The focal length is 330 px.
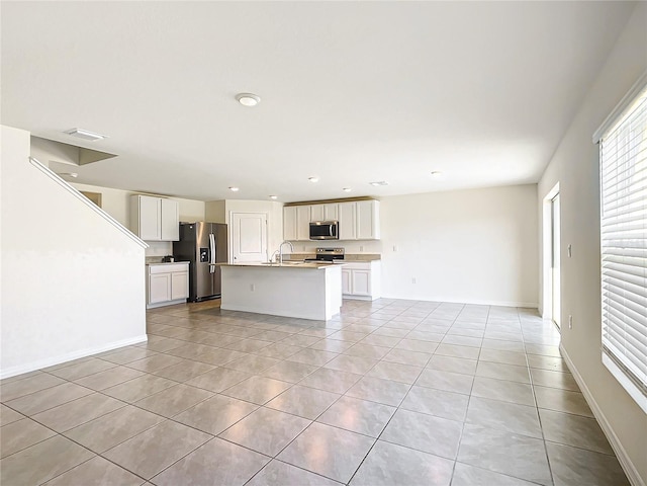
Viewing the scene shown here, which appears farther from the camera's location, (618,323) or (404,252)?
(404,252)

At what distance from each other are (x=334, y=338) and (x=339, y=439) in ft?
7.12

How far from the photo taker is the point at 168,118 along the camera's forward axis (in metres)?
2.86

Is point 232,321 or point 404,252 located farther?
point 404,252

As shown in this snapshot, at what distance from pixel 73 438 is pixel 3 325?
1.70 meters

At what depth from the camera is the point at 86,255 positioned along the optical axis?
3629 millimetres

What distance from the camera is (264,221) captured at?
823 centimetres

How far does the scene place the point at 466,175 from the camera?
17.1 feet

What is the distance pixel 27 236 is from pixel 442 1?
3853mm

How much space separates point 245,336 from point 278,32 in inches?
140

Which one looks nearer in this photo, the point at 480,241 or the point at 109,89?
the point at 109,89

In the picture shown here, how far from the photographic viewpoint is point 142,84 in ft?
7.43

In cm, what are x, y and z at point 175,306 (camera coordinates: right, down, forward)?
(-295, 126, 665)

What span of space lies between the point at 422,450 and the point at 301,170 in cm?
379

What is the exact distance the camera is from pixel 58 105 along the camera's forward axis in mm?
2588

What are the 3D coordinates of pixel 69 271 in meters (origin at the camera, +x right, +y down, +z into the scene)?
(-2.65, 0.30, 3.47)

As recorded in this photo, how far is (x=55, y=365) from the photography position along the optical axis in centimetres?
333

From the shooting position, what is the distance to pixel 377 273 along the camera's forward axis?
23.9ft

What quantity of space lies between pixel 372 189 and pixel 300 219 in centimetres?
234

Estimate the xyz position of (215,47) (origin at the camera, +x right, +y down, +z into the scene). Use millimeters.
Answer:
(-594, -1080, 1843)

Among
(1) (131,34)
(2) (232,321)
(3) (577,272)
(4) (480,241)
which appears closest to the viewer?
(1) (131,34)

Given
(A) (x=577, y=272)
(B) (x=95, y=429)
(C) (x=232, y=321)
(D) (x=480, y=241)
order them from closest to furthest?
1. (B) (x=95, y=429)
2. (A) (x=577, y=272)
3. (C) (x=232, y=321)
4. (D) (x=480, y=241)

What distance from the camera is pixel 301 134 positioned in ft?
10.7
